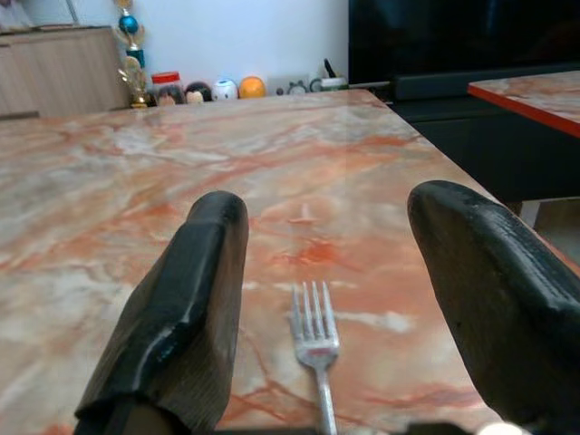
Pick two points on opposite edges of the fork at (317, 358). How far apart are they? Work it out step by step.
Real span ≈ 2.1 cm
Endpoints: (299, 362), (337, 355)
Apparent span = √((337 − 299)² + (362 − 355)²) = 39 px
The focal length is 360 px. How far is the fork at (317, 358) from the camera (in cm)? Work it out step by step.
Distance = focal length × real span / apparent span = 360 × 2.1 / 39 = 19.4 cm
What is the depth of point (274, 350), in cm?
20.0
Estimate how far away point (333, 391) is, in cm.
17.6
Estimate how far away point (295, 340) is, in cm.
20.5
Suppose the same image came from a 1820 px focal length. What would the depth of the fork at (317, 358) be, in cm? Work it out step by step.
Distance = focal length × real span / apparent span = 1820 × 2.1 / 39 = 98.0 cm
